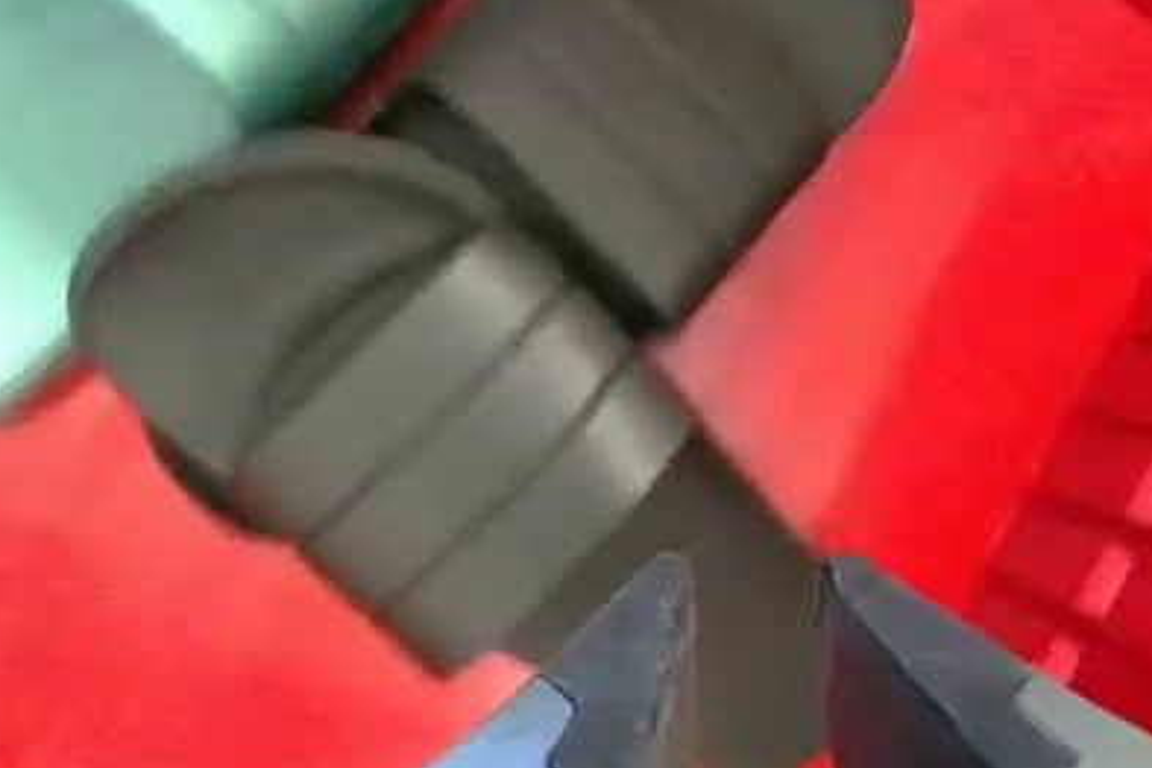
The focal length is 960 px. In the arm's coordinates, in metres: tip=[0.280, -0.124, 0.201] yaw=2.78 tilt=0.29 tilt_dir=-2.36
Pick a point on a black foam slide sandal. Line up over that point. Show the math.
Black foam slide sandal: pixel (426, 373)
Where the gripper would land: (653, 454)
Offset right in the image ≈ -0.054 m
Offset up in the image ≈ 0.020 m
Image right, in the arm's axes = (cos(yaw), sin(yaw)) = (cos(2.78), sin(2.78)) = (-0.935, 0.354)
Image up, in the arm's axes = (-sin(yaw), cos(yaw)) = (-0.354, -0.935)
Move = offset right × image right + offset up × image up = -0.054 × (-0.935, 0.354) + 0.020 × (-0.354, -0.935) = (0.043, -0.038) m
Target = tip + move = (0.280, -0.124) + (0.043, -0.038) = (0.323, -0.162) m
Length of the move = √(0.043² + (-0.038)²) = 0.057 m
Lined up before moving (within 0.02 m)? 0.057 ≥ 0.02, so no
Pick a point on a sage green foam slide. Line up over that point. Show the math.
Sage green foam slide: pixel (45, 106)
Where the gripper would land: (653, 454)
Offset right in the image ≈ -0.156 m
Offset up in the image ≈ 0.088 m
Image right, in the arm's axes = (cos(yaw), sin(yaw)) = (cos(2.78), sin(2.78)) = (-0.935, 0.354)
Image up, in the arm's axes = (-sin(yaw), cos(yaw)) = (-0.354, -0.935)
Move = offset right × image right + offset up × image up = -0.156 × (-0.935, 0.354) + 0.088 × (-0.354, -0.935) = (0.115, -0.138) m
Target = tip + move = (0.280, -0.124) + (0.115, -0.138) = (0.395, -0.262) m
Length of the move = √(0.115² + (-0.138)²) = 0.180 m
Lined up before moving (within 0.02 m)? 0.180 ≥ 0.02, so no
